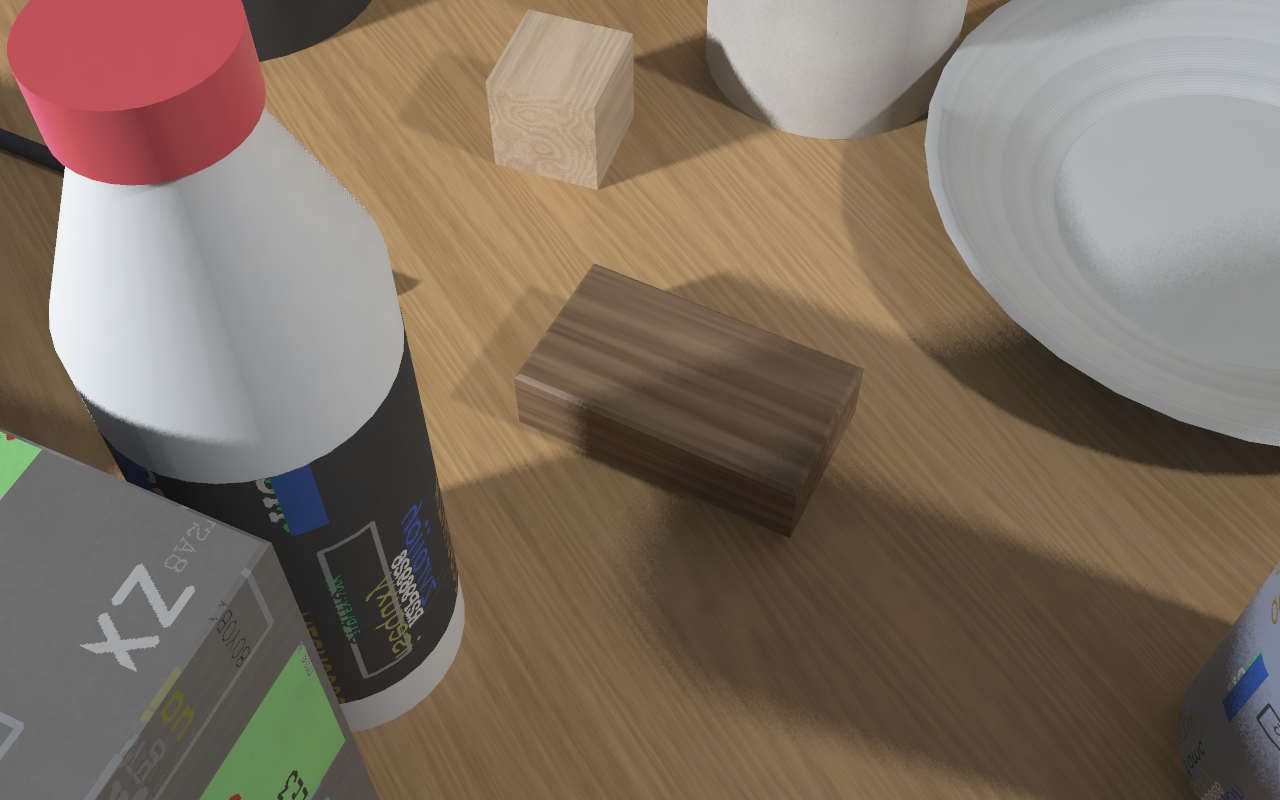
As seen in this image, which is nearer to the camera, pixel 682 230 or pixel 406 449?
pixel 406 449

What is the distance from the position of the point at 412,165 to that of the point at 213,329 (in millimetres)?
207

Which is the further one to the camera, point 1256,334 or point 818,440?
point 1256,334

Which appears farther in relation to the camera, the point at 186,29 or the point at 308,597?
the point at 308,597

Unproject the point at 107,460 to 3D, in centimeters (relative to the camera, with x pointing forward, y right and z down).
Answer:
(34.9, -12.8, 1.5)

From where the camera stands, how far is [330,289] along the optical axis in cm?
21.5

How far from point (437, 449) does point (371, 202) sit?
84mm

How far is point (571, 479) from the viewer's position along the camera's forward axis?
34.5 cm

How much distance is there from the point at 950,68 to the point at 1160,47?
7.0cm

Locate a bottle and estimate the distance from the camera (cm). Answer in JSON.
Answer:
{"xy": [242, 328], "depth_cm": 20.7}

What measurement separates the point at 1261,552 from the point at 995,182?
0.116m

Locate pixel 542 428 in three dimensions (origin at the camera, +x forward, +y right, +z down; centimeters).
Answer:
(35.1, -2.4, 0.7)

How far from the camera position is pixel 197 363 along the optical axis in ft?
0.683

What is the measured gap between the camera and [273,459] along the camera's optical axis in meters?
0.224

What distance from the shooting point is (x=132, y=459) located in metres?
0.229

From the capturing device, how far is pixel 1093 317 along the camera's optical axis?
1.187 feet

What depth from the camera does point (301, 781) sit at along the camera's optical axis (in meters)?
0.234

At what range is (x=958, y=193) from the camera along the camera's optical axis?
14.59 inches
